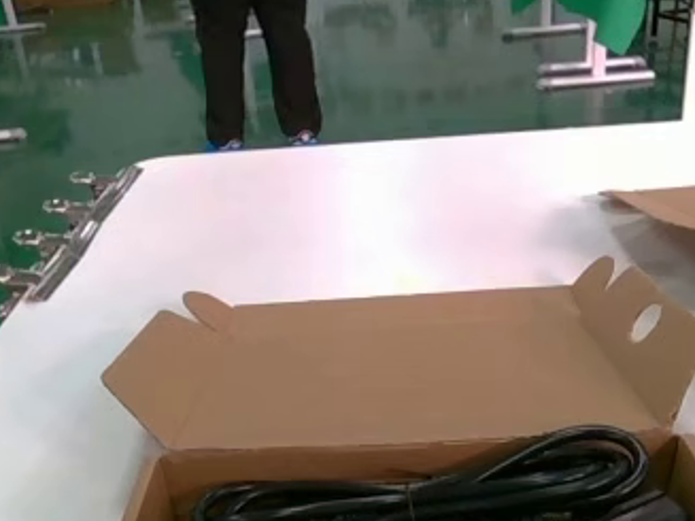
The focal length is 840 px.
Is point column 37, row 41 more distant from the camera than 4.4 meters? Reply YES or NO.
YES
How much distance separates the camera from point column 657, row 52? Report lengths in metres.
3.93 meters
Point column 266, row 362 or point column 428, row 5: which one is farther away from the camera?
Point column 428, row 5
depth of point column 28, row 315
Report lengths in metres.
0.60 meters
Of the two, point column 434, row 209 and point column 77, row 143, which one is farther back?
Point column 77, row 143
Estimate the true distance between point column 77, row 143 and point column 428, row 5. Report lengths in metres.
2.81 meters
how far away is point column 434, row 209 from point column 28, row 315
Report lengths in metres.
0.32 meters
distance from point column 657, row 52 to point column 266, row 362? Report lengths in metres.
3.90 meters
